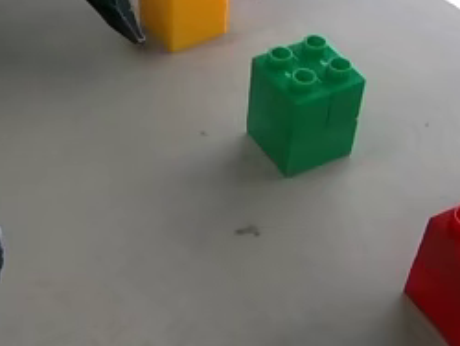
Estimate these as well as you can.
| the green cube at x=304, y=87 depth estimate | 24.5 cm |
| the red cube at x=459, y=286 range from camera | 20.6 cm |
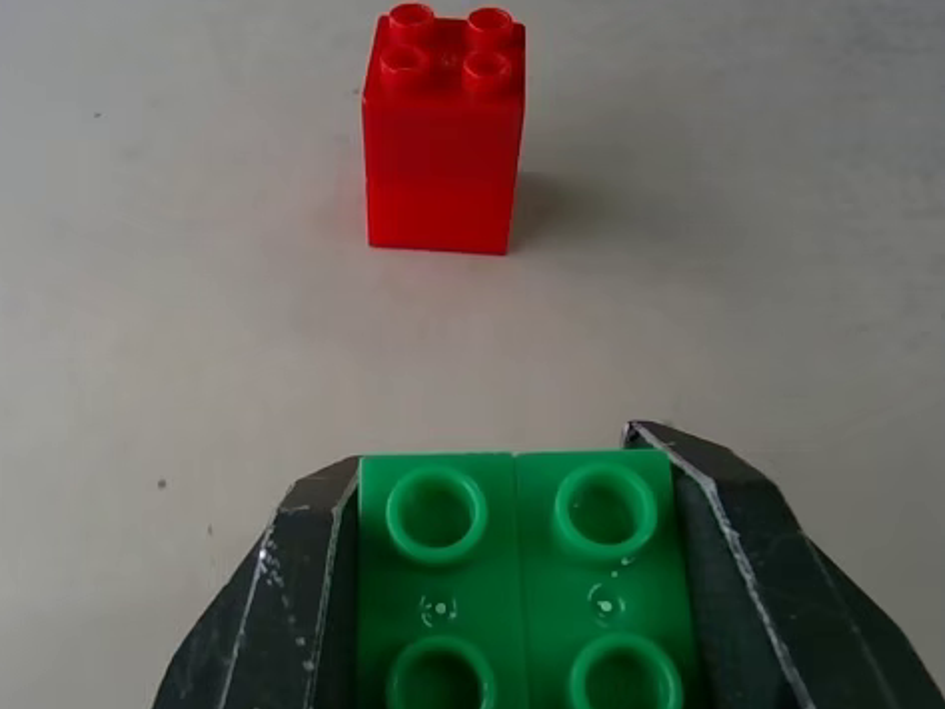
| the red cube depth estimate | 15.1 cm |
